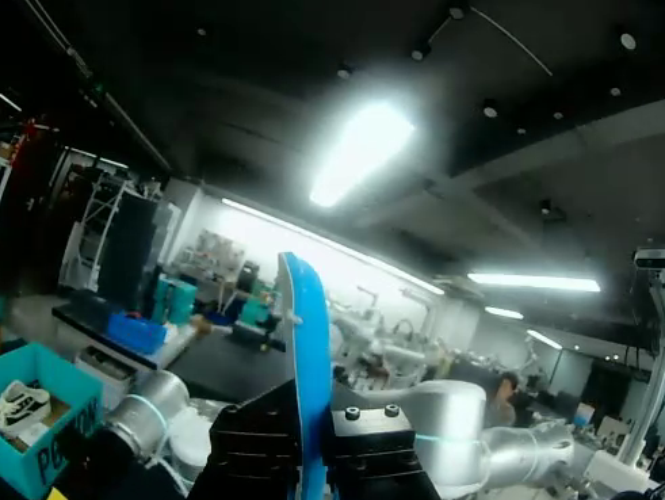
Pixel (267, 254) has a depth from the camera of 5.61 m.
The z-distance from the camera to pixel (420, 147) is 2.82 m.
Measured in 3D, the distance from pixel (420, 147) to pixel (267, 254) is 3.76 m.
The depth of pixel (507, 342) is 5.51 m.
